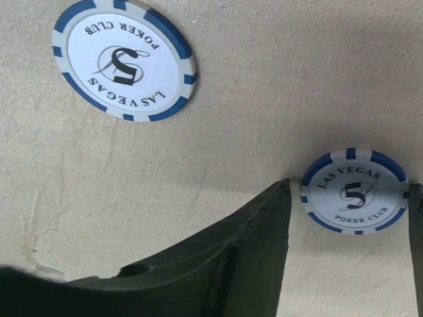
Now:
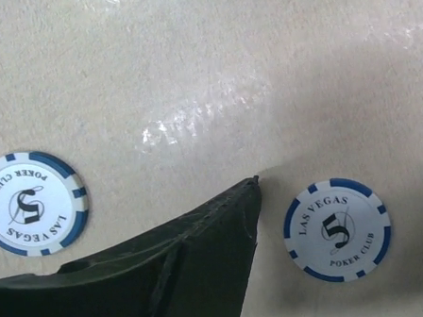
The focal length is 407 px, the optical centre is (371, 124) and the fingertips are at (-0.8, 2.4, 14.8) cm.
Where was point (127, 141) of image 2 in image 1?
[270, 50]
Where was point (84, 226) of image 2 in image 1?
[180, 109]
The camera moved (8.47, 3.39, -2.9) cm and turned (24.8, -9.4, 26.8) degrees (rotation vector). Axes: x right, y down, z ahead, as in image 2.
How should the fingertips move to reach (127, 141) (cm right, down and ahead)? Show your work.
Match in image 1: (270, 50)
Lens distortion: small
Without the rotation = (270, 50) rotated by (-24.8, 9.4, -26.8) degrees = (354, 262)
Shift in x = 354 − 127 = 227 px
Pixels from centre = 354 − 371 = -17 px
Depth = (focal length × move right − pixels from centre × move ahead) / shift = (407 × 8.47 − (-17) × (-2.9)) / 227 = (3447.29 − 49.3) / 227 = 3397.99 / 227 = 15.0 cm
Right of the camera = (x − centre x) × depth / focal length = (127 − 371) × 15.0 / 407 = -9.0 cm
Down from the camera = (y − centre y) × depth / focal length = (141 − 124) × 15.0 / 407 = 0.6 cm
From the fingertips = (right, down, depth) − fingertips = (-9.0, 0.6, 15.0) − (-0.8, 2.4, 14.8) = (-8.2, -1.8, 0.2) cm
Between the fingers? no
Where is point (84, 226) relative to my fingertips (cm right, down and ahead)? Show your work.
Match in image 1: (180, 109)
Lens distortion: small
Without the rotation = (180, 109) rotated by (-24.8, 9.4, -26.8) degrees = (294, 365)
Shift in x = 294 − 84 = 210 px
Pixels from centre = 294 − 371 = -77 px
Depth = (focal length × move right − pixels from centre × move ahead) / shift = (407 × 8.47 − (-77) × (-2.9)) / 210 = (3447.29 − 223.3) / 210 = 3223.99 / 210 = 15.4 cm
Right of the camera = (x − centre x) × depth / focal length = (84 − 371) × 15.4 / 407 = -10.9 cm
Down from the camera = (y − centre y) × depth / focal length = (226 − 124) × 15.4 / 407 = 3.9 cm
From the fingertips = (right, down, depth) − fingertips = (-10.9, 3.9, 15.4) − (-0.8, 2.4, 14.8) = (-10.1, 1.5, 0.6) cm
Between the fingers? no
